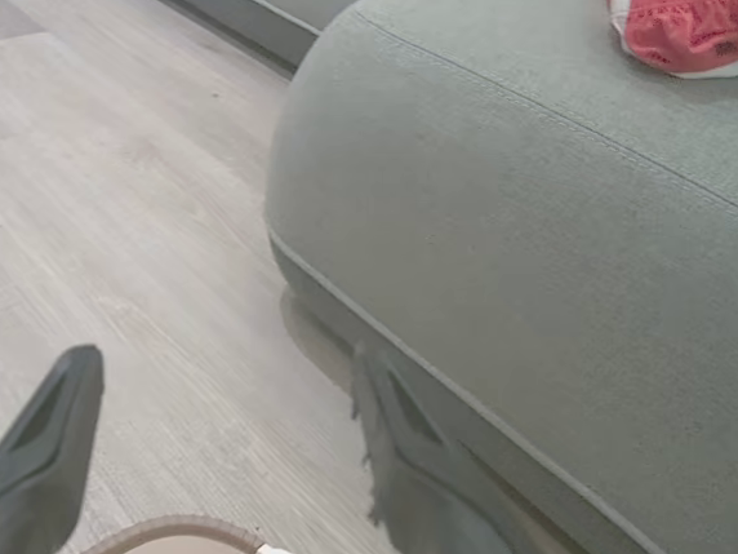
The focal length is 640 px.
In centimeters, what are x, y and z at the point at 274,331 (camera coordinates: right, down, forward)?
(-11.0, 6.2, 71.6)

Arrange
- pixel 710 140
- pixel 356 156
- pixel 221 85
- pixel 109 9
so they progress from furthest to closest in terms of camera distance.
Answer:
pixel 109 9 > pixel 221 85 > pixel 356 156 > pixel 710 140

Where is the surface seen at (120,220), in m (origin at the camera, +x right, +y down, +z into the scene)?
(-0.323, -0.075, 0.783)

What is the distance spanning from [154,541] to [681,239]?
372mm

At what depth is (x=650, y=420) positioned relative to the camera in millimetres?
464

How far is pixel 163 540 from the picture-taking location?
1.196 ft

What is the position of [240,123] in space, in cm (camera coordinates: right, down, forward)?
(-21.4, -25.6, 103.2)

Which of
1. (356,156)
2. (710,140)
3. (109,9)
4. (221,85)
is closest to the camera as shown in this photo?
(710,140)

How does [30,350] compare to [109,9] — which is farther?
[109,9]

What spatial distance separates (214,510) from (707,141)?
18.18 inches

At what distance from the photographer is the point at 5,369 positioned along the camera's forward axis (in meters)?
0.576

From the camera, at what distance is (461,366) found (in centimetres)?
54.9

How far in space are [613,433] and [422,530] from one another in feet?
1.439

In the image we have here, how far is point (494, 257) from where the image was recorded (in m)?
0.494

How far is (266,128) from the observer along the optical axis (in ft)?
3.424

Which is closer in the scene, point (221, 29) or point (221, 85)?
point (221, 85)

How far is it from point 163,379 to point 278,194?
0.223 metres

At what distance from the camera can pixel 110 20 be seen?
3.981ft

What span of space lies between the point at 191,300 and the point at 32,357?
0.625ft

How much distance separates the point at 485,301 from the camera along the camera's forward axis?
0.510 meters

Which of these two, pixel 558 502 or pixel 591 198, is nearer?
pixel 591 198

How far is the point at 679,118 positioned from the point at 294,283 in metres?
0.367

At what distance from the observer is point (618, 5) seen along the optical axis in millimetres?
479
